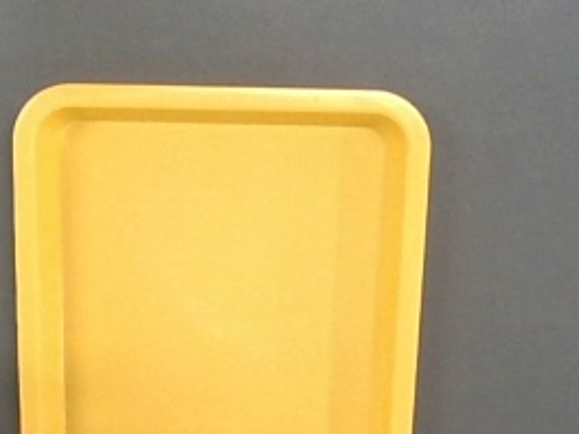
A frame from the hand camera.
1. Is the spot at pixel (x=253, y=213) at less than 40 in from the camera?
yes
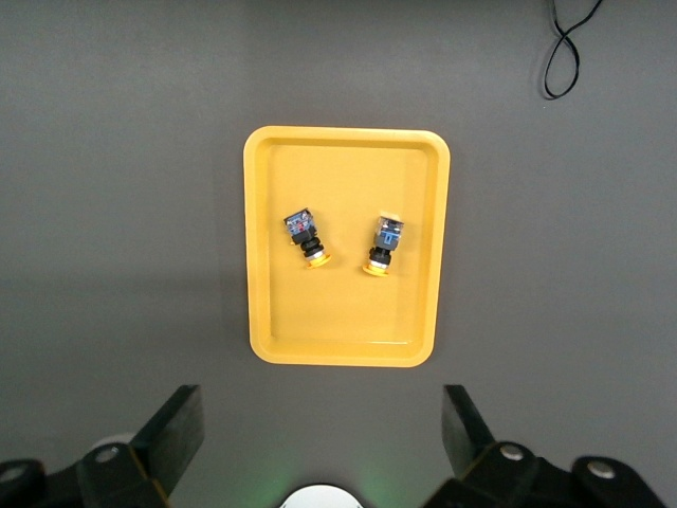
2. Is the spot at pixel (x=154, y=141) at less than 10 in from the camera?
no
